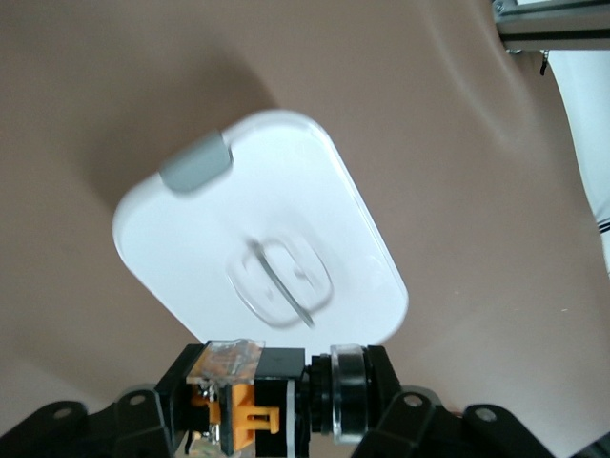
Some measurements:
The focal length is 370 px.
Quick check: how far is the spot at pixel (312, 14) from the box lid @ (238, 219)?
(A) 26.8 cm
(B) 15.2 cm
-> (A) 26.8 cm
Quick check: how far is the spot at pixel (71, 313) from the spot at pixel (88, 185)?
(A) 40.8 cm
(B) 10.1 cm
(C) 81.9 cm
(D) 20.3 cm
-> (D) 20.3 cm
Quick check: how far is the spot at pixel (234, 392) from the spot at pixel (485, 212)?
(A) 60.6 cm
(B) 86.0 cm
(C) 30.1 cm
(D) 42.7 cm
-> (A) 60.6 cm
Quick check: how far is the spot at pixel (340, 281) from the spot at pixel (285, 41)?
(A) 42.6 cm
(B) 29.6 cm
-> (B) 29.6 cm
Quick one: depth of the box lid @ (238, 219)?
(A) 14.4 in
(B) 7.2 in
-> (A) 14.4 in
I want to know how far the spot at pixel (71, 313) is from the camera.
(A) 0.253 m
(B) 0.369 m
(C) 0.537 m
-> (C) 0.537 m
